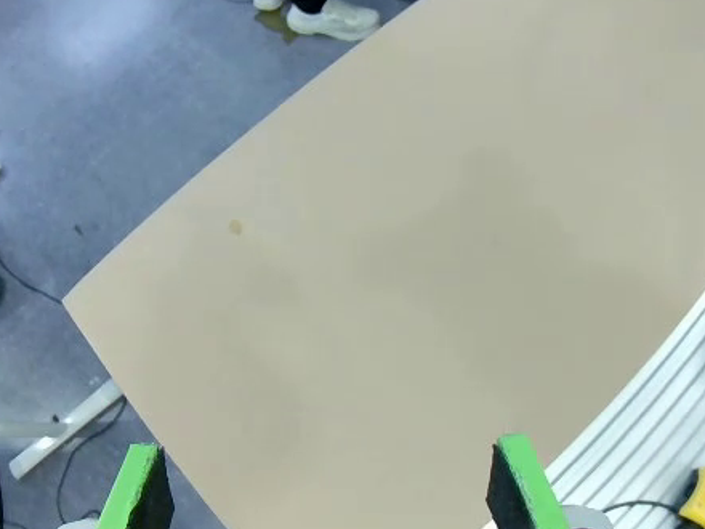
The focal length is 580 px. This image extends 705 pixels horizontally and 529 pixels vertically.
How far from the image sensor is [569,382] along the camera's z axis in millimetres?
676

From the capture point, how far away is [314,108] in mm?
808

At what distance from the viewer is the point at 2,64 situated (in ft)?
6.71

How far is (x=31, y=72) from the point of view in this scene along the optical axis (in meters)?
2.01

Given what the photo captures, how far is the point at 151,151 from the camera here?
1836mm

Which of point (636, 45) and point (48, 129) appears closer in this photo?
point (636, 45)

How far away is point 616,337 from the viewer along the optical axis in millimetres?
686

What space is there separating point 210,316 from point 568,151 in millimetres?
532

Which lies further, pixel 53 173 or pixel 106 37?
pixel 106 37

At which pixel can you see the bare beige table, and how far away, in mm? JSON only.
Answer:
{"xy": [460, 218], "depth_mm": 745}

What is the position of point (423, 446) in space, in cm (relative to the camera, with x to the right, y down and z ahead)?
(8.7, 21.7, 67.1)

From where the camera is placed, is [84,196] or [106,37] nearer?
[84,196]

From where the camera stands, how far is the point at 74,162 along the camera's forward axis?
185.9 cm

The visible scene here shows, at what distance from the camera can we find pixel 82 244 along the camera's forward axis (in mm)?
1768

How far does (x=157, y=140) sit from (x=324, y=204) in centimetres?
128.5

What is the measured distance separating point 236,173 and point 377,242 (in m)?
0.22

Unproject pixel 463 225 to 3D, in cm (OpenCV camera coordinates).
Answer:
(14.4, -5.1, 74.2)

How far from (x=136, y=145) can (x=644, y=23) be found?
158.7 centimetres
